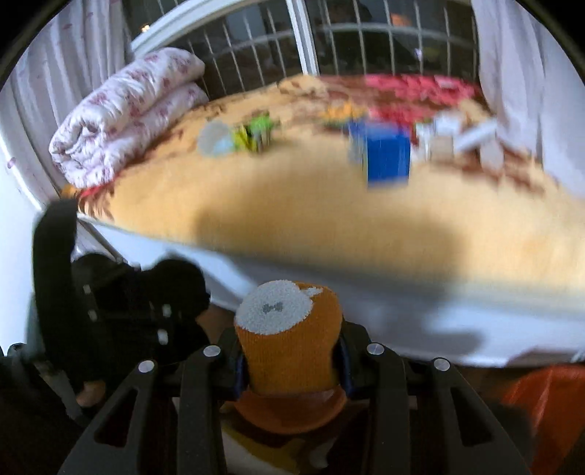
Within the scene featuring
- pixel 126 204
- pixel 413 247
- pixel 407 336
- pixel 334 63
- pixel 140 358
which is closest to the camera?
pixel 140 358

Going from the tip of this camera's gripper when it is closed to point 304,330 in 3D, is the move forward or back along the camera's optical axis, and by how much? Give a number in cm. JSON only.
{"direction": "back", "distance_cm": 4.7}

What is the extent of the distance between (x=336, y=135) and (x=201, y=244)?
0.279 m

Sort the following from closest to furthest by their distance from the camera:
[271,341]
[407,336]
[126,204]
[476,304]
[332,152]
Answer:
[271,341] → [476,304] → [332,152] → [126,204] → [407,336]

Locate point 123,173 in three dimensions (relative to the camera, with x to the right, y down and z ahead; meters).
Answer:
(-0.446, -0.207, 0.431)

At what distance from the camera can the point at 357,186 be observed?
0.666 feet

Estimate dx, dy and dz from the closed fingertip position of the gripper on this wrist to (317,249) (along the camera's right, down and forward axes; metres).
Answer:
(0.019, -0.040, 0.072)

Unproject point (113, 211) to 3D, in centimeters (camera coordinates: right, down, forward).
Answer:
(-36.6, -8.4, 33.8)

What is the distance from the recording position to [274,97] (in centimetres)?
54.4

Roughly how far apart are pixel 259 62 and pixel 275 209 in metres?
0.919

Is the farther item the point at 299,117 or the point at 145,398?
the point at 299,117

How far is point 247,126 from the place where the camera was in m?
0.268

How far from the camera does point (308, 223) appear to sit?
199 millimetres

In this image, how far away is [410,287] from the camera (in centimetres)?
20.7

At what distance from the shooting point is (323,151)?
0.906ft

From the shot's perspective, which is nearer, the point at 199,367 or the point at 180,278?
the point at 199,367

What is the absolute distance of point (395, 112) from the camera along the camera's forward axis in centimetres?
35.9

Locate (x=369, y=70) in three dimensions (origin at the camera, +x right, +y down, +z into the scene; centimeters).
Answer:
(28.4, -69.3, 60.6)

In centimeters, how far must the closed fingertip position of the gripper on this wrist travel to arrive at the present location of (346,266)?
8.8

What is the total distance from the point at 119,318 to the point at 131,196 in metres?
0.334

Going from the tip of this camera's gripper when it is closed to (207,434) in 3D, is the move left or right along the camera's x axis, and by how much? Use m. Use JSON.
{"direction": "left", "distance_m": 0.025}

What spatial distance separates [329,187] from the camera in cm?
21.1

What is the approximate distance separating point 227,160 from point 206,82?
939 millimetres

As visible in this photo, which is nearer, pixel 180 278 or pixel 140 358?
pixel 140 358

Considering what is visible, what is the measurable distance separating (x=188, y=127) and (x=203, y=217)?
18.69 inches

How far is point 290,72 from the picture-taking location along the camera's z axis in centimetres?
71.1

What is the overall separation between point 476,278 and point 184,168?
431mm
